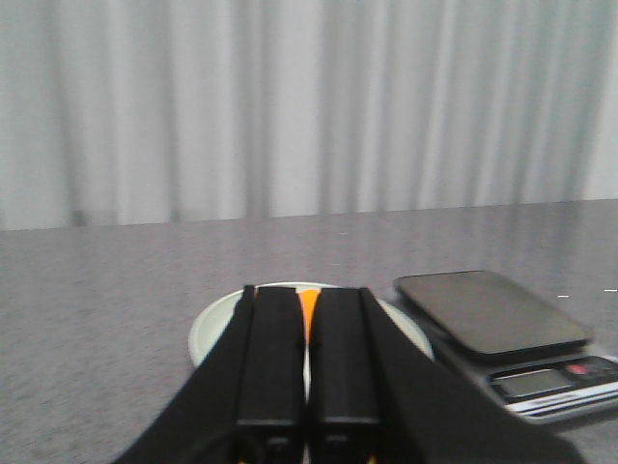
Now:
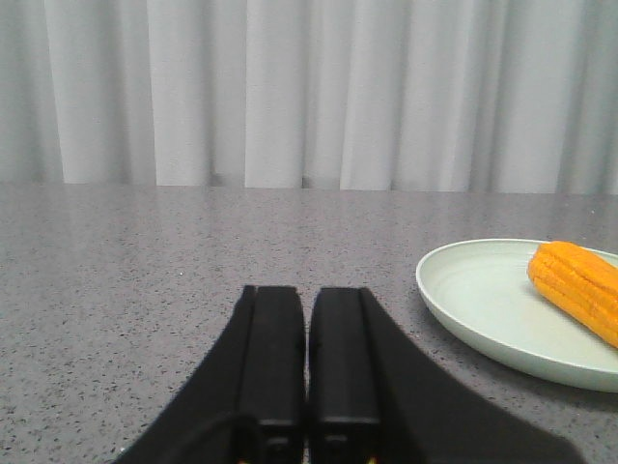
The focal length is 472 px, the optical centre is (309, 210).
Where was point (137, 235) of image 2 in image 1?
out of view
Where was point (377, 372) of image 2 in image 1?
on the gripper
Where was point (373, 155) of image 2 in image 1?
[152, 189]
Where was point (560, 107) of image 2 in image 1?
[316, 145]
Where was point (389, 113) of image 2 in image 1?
[166, 149]
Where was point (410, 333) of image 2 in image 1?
hidden
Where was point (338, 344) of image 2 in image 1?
on the gripper
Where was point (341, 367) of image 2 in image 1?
on the gripper
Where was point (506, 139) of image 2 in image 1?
[276, 171]
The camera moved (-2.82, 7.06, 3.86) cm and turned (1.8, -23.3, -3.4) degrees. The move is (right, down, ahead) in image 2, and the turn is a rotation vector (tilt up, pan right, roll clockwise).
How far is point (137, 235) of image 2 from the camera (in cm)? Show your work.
In image 1: out of view, so can't triangulate
Depth ~ 52.0 cm
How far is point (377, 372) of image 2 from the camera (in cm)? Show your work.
In image 1: it moves with the camera, so can't triangulate
Depth ~ 8.3 cm
